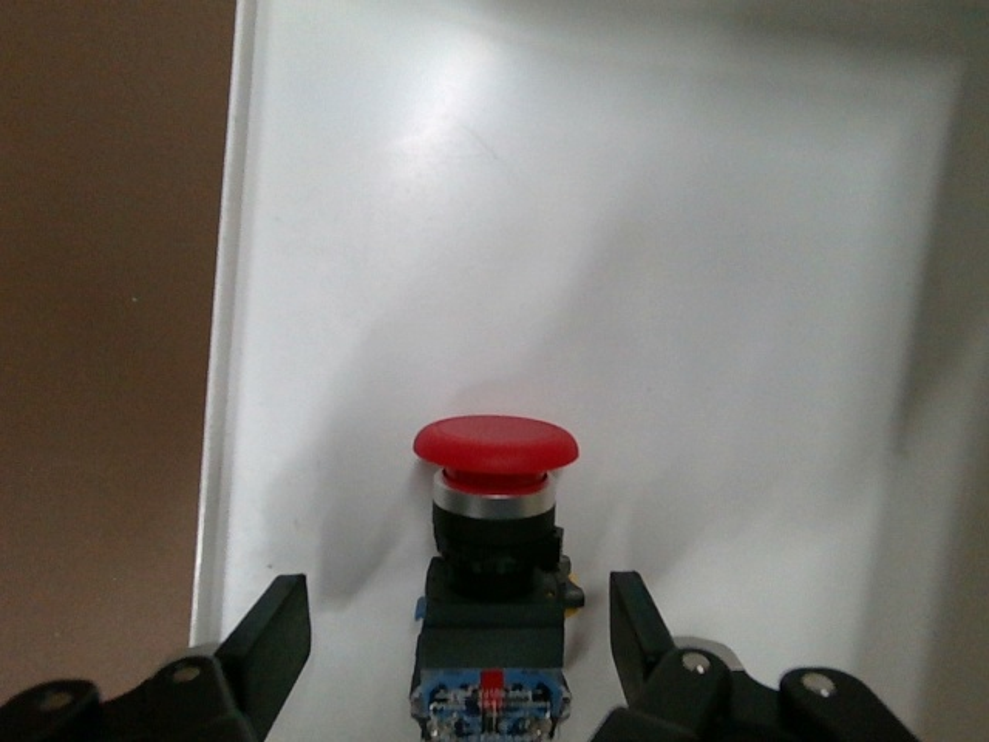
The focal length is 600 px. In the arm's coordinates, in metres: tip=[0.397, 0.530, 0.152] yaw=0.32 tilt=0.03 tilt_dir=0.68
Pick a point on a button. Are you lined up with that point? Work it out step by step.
Button: pixel (490, 580)
Where the gripper would land: (458, 591)
Offset right in the picture ≈ 0.009 m
Offset up in the picture ≈ 0.016 m
Picture right, in the arm's axes = (cos(yaw), sin(yaw)) = (cos(0.32), sin(0.32)) = (0.949, 0.315)
Picture up, in the arm's axes = (-sin(yaw), cos(yaw)) = (-0.315, 0.949)
Move = offset right × picture right + offset up × picture up = 0.009 × (0.949, 0.315) + 0.016 × (-0.315, 0.949) = (0.004, 0.018) m
Target = tip + move = (0.397, 0.530) + (0.004, 0.018) = (0.401, 0.548) m
Length of the move = √(0.004² + 0.018²) = 0.018 m
Lined up (within 0.02 m)? 0.018 < 0.02, so yes
